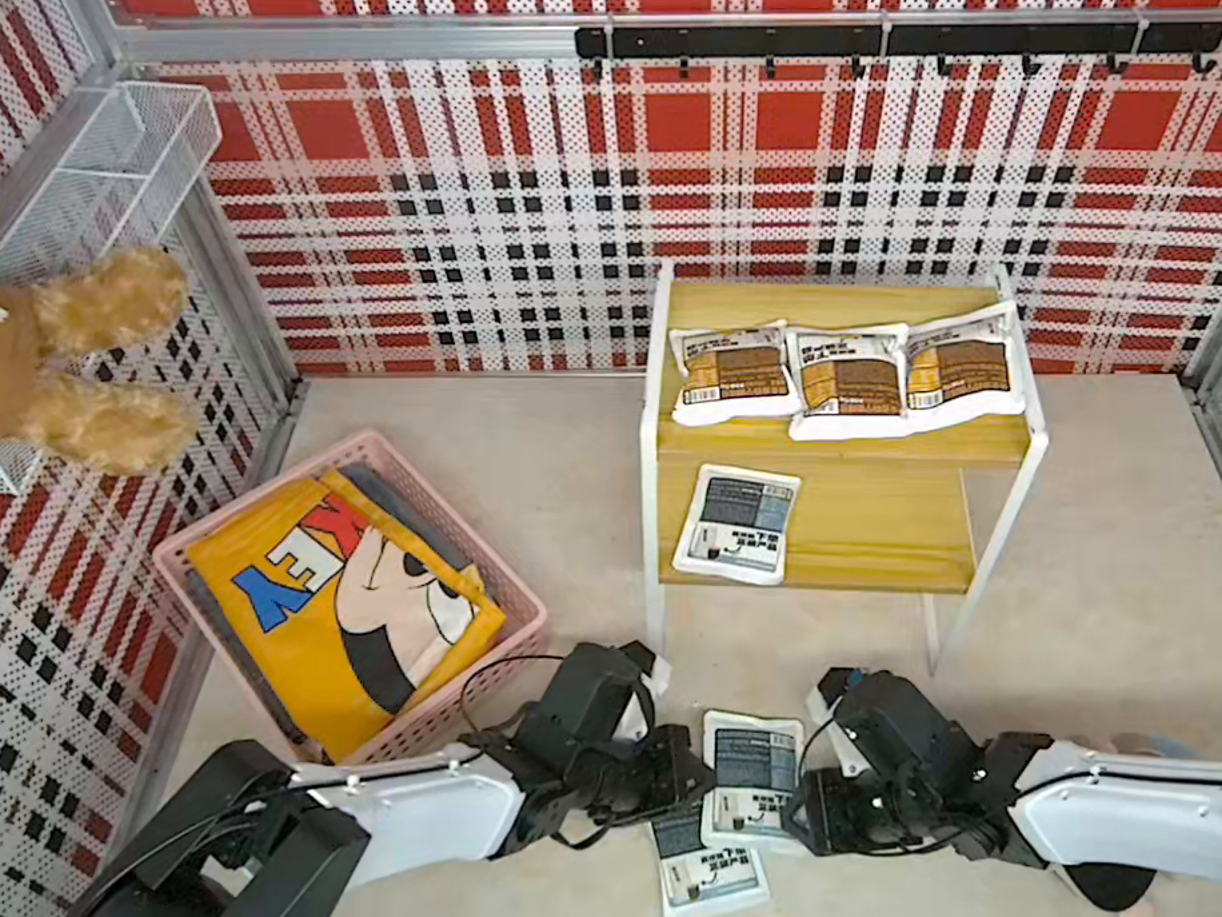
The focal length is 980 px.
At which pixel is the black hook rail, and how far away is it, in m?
(1198, 42), 0.906 m
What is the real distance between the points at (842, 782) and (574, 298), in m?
0.686
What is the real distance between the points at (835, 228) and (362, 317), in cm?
59.2
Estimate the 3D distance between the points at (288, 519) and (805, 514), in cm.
51.9
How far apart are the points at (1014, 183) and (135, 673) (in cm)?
105.2
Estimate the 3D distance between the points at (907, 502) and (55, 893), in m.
0.831
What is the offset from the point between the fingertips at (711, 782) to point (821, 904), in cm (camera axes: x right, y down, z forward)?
9.4, 9.0, -4.4
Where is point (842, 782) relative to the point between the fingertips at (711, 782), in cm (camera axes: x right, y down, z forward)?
10.6, -2.9, -9.0
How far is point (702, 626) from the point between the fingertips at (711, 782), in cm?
17.5
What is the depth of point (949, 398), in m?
0.729
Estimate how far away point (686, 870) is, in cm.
84.4
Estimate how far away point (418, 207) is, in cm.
109.2
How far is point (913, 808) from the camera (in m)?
0.688
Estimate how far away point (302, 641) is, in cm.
91.9
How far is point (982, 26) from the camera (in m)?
0.914
